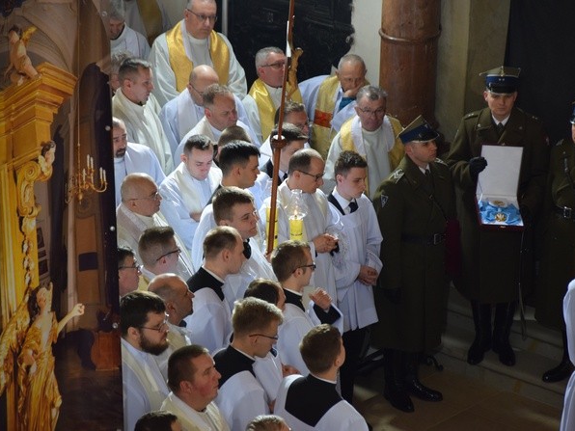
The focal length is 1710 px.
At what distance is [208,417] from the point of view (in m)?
7.06

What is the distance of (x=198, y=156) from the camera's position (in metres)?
10.9

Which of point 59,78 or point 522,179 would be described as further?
point 522,179

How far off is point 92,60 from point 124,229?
196 inches

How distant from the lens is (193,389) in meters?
6.82

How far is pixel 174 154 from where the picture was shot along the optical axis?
13.5 m

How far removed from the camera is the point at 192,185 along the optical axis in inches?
440

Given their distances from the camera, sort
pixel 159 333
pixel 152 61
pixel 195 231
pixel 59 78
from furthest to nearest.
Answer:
pixel 152 61 > pixel 195 231 > pixel 159 333 > pixel 59 78

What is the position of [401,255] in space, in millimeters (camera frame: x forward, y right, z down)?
(11805, 790, 273)

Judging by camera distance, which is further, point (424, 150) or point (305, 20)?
point (305, 20)

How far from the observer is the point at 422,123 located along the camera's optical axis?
11.6 metres

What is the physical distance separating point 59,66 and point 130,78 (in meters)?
7.48

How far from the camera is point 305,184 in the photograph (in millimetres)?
10750

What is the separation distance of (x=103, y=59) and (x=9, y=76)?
1.21 feet

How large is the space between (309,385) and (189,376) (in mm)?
851

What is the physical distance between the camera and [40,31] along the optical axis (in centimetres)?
450

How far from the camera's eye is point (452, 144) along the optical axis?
13.2 meters

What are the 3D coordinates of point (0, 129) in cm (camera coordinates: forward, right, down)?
(455, -76, -23)

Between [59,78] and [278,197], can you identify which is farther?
[278,197]

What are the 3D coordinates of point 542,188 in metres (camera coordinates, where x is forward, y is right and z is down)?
(12.57, 1.88, -0.20)

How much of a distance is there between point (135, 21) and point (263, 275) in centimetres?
696

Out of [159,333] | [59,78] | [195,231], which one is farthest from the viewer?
[195,231]

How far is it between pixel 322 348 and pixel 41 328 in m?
2.60
